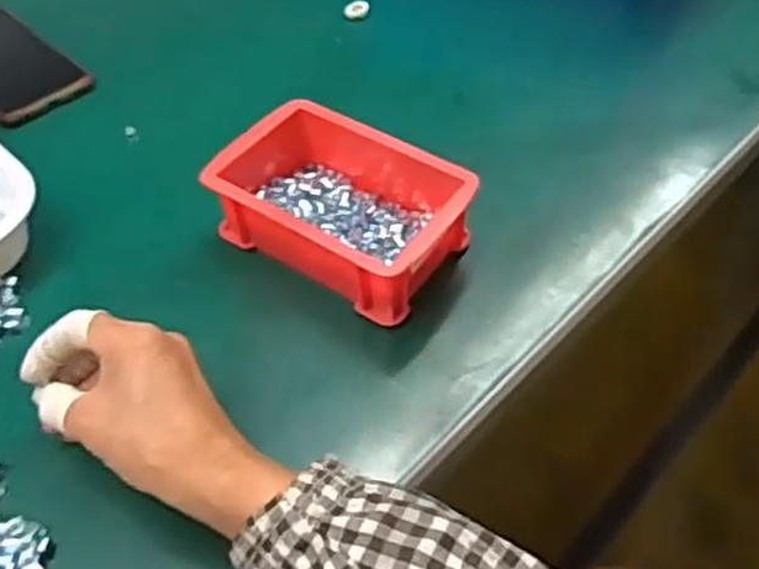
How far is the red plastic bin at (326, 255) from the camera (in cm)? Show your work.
Edge pixels: (227, 145), (444, 263)
Actual size ≈ 15.5 cm
Size in pixels = √((444 − 227)² + (263 − 145)²) = 247 px
Focal length ≈ 820 px
Depth = focal length × actual size / size in pixels = 820 × 15.5 / 247 = 51.5 cm
